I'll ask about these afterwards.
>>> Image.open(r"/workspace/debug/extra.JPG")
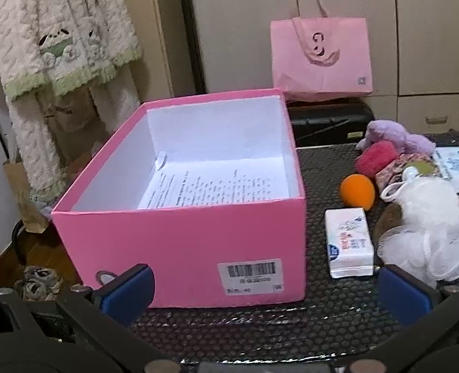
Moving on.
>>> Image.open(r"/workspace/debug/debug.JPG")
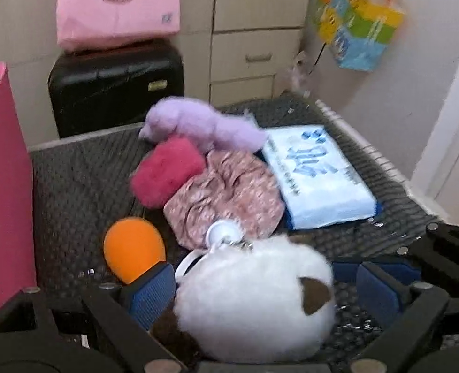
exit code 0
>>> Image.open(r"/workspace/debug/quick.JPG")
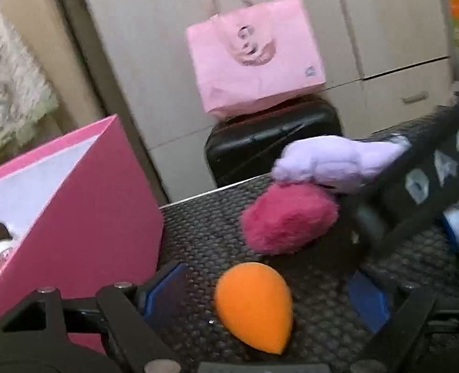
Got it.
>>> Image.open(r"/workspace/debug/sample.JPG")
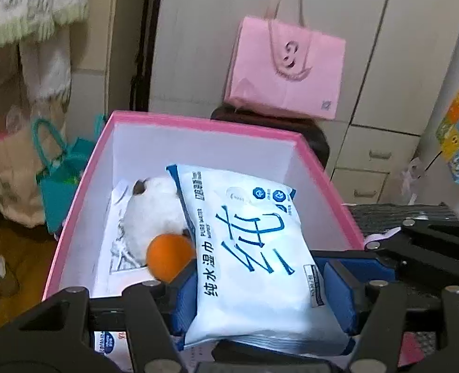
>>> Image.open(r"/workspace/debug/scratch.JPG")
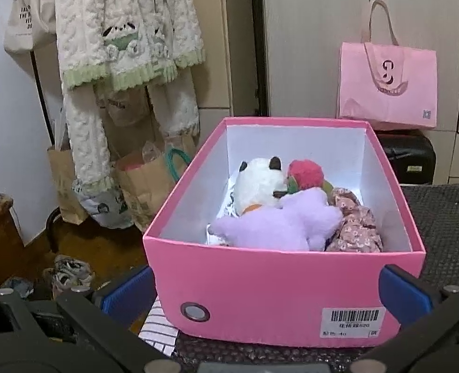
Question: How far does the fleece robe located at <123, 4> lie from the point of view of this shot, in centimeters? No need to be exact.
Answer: Looks like 88 cm.

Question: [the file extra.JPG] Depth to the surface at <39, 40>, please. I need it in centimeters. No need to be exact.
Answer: Approximately 83 cm.

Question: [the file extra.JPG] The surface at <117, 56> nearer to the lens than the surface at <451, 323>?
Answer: No.

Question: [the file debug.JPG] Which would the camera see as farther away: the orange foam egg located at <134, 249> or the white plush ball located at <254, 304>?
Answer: The orange foam egg, by depth.

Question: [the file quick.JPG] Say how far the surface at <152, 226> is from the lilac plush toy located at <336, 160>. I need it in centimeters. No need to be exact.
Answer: Somewhere around 16 cm.

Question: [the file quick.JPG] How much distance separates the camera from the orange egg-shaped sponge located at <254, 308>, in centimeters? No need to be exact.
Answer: About 17 cm.

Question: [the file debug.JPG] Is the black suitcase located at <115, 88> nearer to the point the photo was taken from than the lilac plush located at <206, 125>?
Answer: No.

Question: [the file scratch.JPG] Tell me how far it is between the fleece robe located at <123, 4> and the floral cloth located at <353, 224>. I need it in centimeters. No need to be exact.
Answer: Best guess: 90 cm.

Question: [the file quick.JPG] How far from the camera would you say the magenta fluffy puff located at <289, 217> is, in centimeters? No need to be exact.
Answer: I'd say 21 cm.

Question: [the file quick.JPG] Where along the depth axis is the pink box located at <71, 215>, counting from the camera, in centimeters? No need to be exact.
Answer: It's roughly 17 cm from the lens.

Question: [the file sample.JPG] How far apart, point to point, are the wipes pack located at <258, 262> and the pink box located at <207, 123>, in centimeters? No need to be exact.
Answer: They're about 23 cm apart.

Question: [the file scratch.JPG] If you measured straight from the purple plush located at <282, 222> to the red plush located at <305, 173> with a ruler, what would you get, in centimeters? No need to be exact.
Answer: Straight line: 11 cm.

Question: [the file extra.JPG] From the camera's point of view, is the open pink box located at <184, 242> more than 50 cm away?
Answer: No.

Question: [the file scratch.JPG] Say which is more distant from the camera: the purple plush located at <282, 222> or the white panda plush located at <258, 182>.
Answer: The more distant is the white panda plush.

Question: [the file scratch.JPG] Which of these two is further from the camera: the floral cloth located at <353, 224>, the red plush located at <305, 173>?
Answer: The red plush is further away.

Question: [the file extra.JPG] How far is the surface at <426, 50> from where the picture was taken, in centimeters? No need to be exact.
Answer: I'd estimate 106 cm.

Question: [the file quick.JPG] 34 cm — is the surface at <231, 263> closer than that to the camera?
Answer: Yes.

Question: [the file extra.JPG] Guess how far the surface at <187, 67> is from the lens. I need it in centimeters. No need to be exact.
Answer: The camera is 142 cm from the surface at <187, 67>.

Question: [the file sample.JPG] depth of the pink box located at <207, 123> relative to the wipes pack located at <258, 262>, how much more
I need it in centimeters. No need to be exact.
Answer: It's 20 cm farther away.

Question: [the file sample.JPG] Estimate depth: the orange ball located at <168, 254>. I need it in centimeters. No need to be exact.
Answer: About 26 cm.

